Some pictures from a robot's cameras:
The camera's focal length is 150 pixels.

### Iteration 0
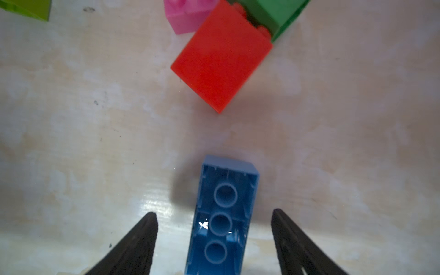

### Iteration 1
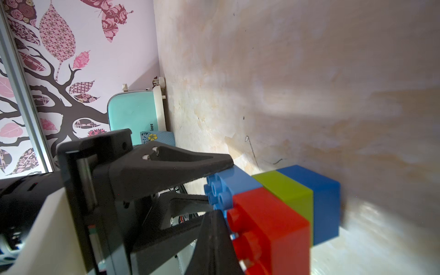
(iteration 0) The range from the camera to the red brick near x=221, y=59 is 7.3 centimetres.
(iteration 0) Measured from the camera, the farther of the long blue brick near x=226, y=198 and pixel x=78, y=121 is pixel x=78, y=121.

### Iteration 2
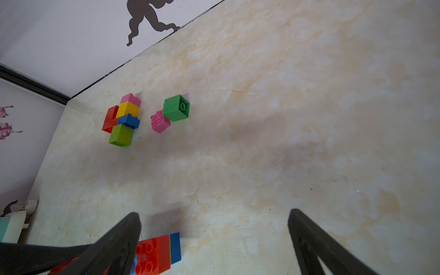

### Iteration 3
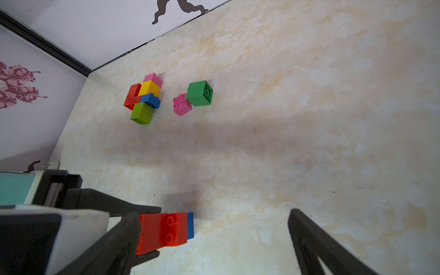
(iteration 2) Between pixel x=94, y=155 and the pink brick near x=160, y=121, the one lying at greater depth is pixel x=94, y=155.
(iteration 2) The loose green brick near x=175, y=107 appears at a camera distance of 28.0 centimetres.
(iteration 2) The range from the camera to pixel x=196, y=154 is 26.2 centimetres.
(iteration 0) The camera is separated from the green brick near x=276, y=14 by 7.1 centimetres.
